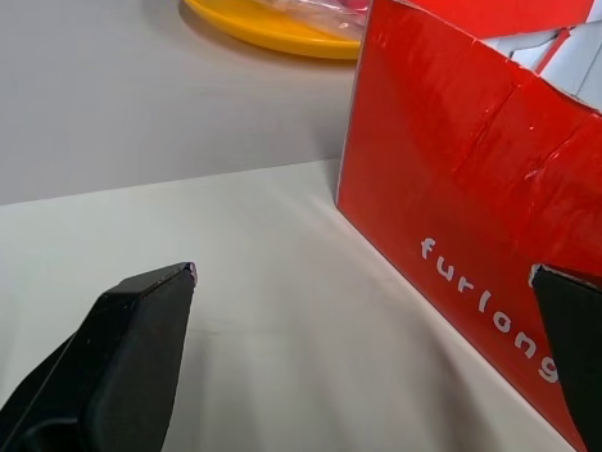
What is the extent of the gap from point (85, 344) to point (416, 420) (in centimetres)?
10.1

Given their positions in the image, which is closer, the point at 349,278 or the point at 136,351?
the point at 136,351

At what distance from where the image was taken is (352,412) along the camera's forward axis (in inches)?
5.44

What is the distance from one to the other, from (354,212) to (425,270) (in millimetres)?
41

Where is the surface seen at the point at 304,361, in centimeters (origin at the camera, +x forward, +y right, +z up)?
(15.0, 0.1, -4.1)

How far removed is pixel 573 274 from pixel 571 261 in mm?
35

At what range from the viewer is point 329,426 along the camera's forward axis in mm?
134

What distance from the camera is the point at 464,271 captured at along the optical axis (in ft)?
0.504

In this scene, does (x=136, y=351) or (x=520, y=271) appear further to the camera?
(x=520, y=271)

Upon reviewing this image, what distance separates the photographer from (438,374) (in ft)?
0.498

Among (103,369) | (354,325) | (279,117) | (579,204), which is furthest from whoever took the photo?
(279,117)

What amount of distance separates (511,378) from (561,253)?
0.046m

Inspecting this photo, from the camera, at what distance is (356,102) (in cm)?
17.9

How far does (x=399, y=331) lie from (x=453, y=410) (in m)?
0.031

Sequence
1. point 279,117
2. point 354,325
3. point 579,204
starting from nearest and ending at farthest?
point 579,204 < point 354,325 < point 279,117

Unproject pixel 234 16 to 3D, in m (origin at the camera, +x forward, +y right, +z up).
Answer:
(0.323, -0.041, 0.130)

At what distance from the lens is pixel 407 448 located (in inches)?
5.18

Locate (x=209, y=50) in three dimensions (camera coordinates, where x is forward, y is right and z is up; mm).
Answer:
(313, -55, 105)

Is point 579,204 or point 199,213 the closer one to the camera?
point 579,204

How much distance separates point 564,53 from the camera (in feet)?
0.788

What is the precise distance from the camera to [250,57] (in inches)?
12.21

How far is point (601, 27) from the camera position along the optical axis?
0.798 feet

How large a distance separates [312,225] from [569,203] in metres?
0.100
